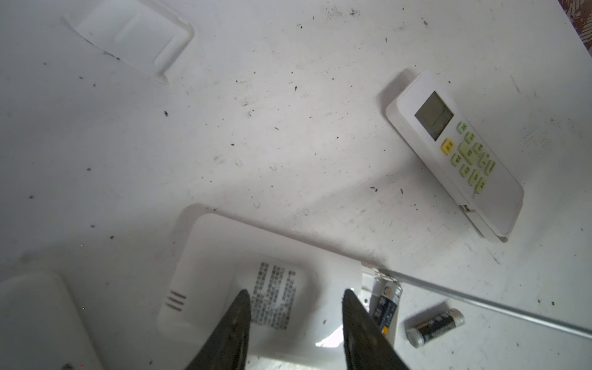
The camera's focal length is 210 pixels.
**Question:** Suppose the battery seen at (449, 320) gets bumped rightward in the photo. Does that move it toward the centre?
**Answer:** no

**Question:** Viewed in portrait after an anticlockwise quarter-turn, does the white remote control lie toward the bottom or top?
**Answer:** top

**Question:** If the image is split into two equal columns numbered 0 and 1 from the right, which holds the white remote control, column 1 or column 0?
**Answer:** column 0

